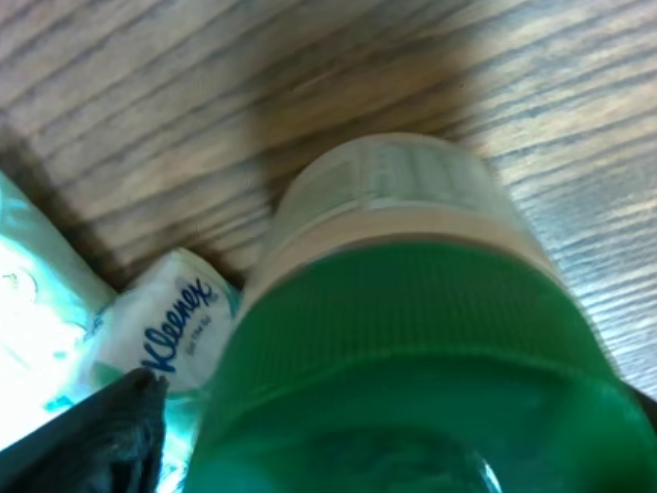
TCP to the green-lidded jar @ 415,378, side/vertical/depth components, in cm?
Right: 0.4 centimeters, then up: 3.2 centimeters, then back: 2.9 centimeters.
